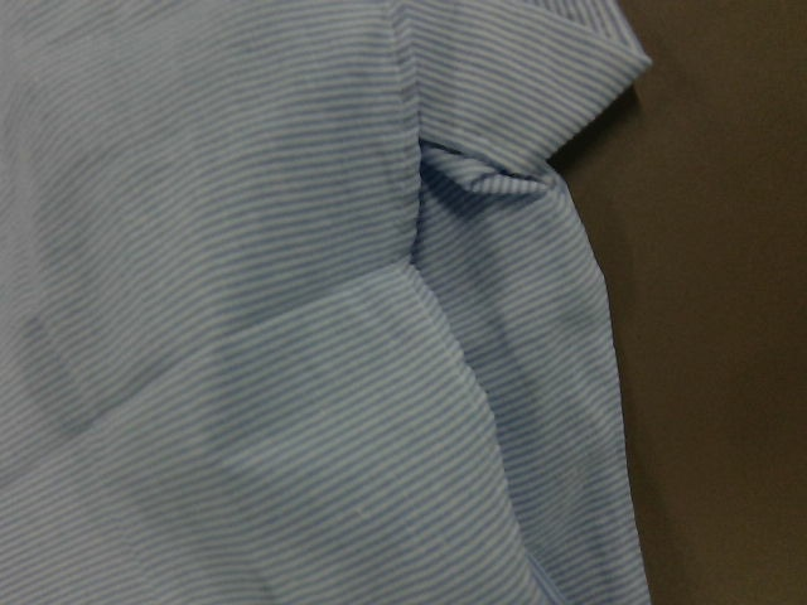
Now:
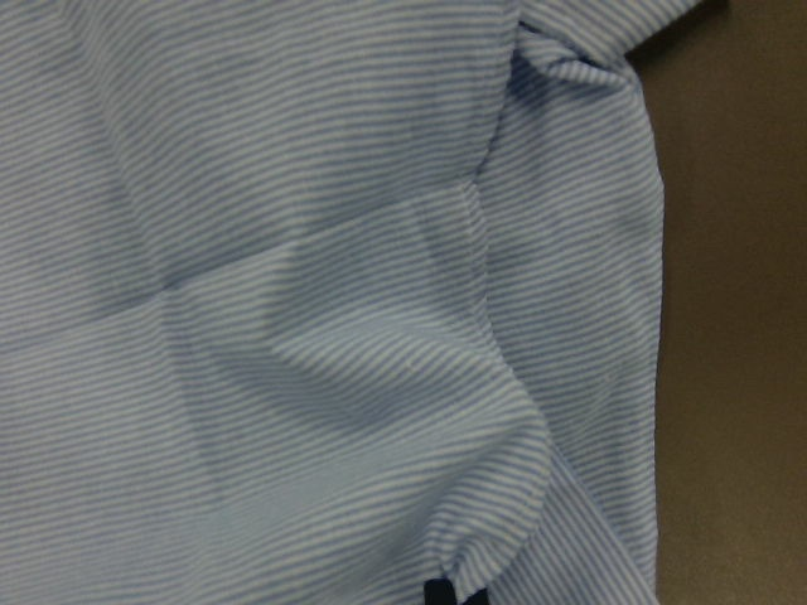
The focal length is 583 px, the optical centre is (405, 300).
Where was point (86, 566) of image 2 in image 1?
out of view
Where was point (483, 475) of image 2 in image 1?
out of view
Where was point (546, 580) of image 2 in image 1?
out of view
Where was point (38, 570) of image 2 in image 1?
out of view
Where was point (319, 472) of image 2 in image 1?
out of view
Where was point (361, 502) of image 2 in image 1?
out of view
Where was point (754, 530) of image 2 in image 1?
out of view
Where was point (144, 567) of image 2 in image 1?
out of view
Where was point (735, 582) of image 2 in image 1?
out of view
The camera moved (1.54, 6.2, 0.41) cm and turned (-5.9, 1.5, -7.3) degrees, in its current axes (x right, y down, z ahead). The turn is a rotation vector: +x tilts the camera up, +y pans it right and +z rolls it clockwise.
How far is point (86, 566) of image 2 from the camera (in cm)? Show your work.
In image 1: out of view, so can't triangulate
Estimated depth ≈ 16.0 cm
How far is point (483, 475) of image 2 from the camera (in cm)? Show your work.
In image 1: out of view, so can't triangulate
Estimated depth ≈ 13.8 cm
